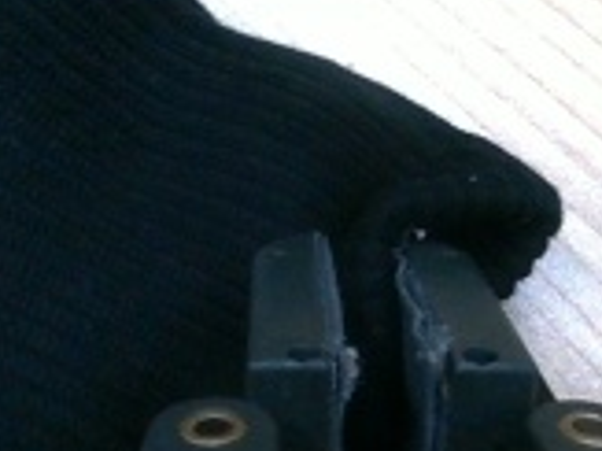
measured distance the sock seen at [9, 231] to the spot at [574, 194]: 0.083 m
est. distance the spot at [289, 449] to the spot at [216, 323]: 0.024 m
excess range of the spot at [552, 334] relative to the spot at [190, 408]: 0.046 m
